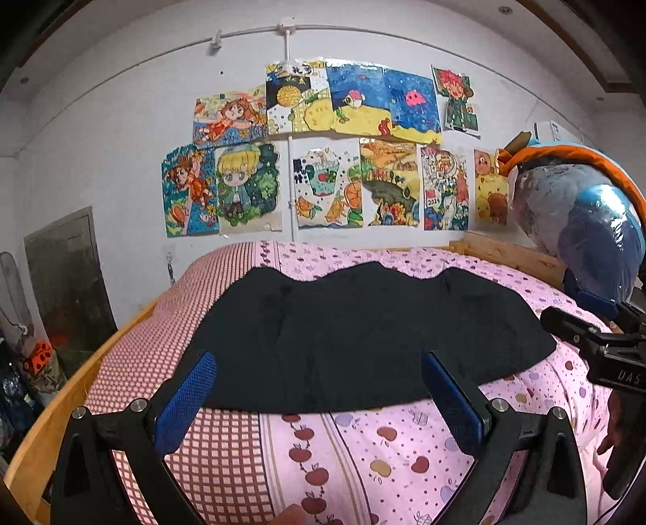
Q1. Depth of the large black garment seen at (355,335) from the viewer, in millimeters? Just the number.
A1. 259

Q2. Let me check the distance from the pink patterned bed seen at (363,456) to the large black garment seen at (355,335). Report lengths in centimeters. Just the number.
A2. 12.6

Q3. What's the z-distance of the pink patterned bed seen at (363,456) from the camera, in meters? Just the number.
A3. 0.180

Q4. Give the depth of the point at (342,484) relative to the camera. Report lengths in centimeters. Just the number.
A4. 15.3

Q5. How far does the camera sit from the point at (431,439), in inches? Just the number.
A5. 7.6

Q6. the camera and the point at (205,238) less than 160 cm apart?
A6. yes

